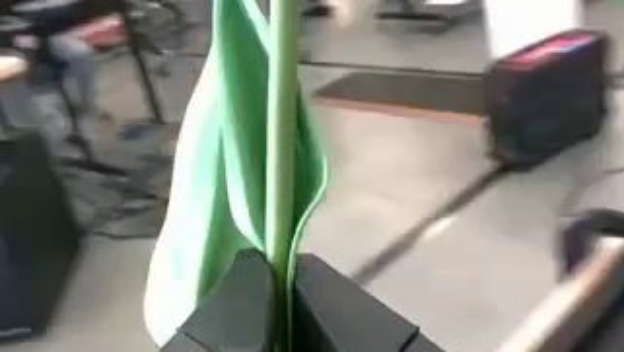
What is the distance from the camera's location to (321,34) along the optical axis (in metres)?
4.725

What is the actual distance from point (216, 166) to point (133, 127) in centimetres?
347.9

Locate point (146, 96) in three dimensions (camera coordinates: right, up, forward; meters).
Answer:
(-0.922, 0.442, 3.401)

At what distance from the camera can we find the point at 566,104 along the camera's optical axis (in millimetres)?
2371

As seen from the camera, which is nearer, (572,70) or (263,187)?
(263,187)

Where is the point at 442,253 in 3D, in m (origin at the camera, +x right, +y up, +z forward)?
(0.400, -0.245, 2.065)

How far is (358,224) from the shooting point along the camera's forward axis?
2.322 meters

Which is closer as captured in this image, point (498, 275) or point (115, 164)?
point (498, 275)

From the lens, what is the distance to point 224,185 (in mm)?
114

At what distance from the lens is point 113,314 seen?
2100mm

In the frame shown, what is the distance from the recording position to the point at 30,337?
2.063m

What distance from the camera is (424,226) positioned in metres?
2.223

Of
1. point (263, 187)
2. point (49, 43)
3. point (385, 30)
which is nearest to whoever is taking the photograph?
point (263, 187)

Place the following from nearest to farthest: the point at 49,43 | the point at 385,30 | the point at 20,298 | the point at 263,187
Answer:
the point at 263,187, the point at 20,298, the point at 49,43, the point at 385,30

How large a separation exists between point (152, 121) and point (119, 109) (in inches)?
21.68

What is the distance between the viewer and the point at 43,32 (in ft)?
9.313

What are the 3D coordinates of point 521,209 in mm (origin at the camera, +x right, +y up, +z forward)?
(684, -109, 2205)

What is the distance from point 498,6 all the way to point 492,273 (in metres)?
1.557

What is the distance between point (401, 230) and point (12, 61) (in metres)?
1.599

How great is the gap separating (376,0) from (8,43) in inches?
120.25

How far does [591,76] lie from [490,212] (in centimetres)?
64.5

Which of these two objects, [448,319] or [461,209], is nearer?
[448,319]

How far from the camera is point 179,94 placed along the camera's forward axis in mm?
3937
